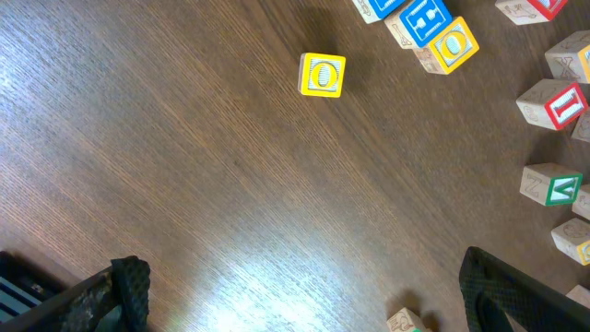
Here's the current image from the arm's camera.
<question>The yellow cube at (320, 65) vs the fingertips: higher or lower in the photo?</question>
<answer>higher</answer>
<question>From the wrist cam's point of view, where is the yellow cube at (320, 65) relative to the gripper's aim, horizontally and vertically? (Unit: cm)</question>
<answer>1.9 to the right and 4.2 up</answer>
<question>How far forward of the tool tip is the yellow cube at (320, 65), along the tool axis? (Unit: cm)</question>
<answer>15.8</answer>
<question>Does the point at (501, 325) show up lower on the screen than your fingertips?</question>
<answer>yes</answer>
